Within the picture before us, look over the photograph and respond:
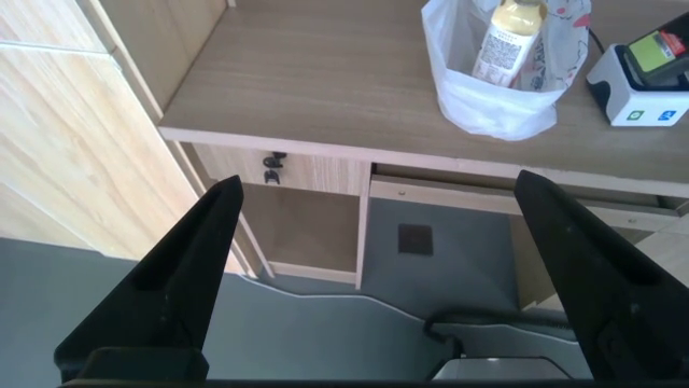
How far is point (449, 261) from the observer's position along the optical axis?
1.137 metres

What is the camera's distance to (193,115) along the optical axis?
51.4 centimetres

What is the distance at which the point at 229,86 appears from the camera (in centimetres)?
54.8

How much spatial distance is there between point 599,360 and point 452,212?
1195mm

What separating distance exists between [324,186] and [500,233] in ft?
2.688

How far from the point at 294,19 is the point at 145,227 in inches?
22.45

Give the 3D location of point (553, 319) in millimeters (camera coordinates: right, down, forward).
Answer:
(632, 355, 1063)

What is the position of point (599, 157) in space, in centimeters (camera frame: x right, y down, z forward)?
(34.7, -5.8, 48.0)

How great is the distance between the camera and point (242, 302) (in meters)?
1.074

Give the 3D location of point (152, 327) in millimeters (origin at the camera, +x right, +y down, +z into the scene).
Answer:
(-39, 26, 74)

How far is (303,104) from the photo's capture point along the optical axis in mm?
529

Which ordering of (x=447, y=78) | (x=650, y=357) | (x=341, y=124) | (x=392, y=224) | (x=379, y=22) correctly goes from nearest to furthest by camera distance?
1. (x=650, y=357)
2. (x=447, y=78)
3. (x=341, y=124)
4. (x=379, y=22)
5. (x=392, y=224)

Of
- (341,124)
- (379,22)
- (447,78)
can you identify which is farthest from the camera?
(379,22)

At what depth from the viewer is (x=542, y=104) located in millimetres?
426

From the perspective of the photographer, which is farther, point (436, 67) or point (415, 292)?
point (415, 292)

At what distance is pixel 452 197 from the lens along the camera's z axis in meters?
0.579

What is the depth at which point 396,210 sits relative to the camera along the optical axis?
1.236 meters

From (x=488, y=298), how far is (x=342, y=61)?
83.7 centimetres

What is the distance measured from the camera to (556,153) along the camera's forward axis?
1.587 ft

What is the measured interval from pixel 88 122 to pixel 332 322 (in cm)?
78.2

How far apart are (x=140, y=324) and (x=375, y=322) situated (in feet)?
3.406

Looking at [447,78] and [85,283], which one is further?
[85,283]
